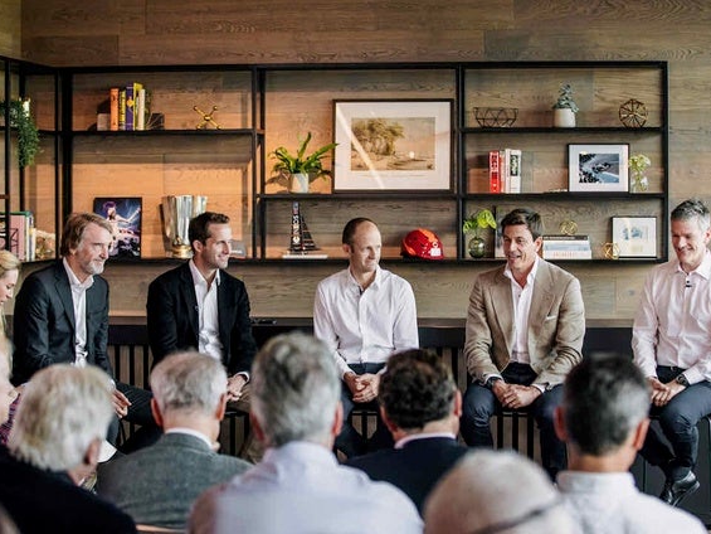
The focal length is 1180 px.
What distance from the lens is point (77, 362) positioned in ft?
18.1

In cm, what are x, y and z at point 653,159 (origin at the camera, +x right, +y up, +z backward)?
(190, 68, -760)

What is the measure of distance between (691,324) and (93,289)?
9.21ft

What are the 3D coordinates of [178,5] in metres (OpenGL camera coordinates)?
(-1.17, 1.72, -7.72)

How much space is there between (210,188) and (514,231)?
279cm

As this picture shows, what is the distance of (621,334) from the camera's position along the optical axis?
6003 millimetres

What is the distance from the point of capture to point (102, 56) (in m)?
7.78

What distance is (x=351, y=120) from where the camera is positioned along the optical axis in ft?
25.2

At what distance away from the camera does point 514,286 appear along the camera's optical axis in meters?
5.66

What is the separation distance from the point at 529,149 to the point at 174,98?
7.68ft

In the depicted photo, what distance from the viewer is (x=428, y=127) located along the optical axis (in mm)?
7646

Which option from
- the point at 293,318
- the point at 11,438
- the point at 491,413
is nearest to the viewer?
the point at 11,438

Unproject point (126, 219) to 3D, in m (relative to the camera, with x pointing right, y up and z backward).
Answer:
(-1.52, 0.31, -7.79)

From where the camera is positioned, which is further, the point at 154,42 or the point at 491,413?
the point at 154,42

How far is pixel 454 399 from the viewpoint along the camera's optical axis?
124 inches

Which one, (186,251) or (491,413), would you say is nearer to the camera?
(491,413)

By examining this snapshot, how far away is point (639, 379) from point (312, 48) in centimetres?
527

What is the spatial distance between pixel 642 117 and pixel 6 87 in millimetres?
3912

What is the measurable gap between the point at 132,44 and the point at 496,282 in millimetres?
3355

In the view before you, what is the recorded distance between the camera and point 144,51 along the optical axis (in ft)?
25.4

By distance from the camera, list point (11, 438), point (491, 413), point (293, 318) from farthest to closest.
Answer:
point (293, 318) > point (491, 413) > point (11, 438)

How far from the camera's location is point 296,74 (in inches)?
303

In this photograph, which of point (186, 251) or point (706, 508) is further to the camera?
point (186, 251)
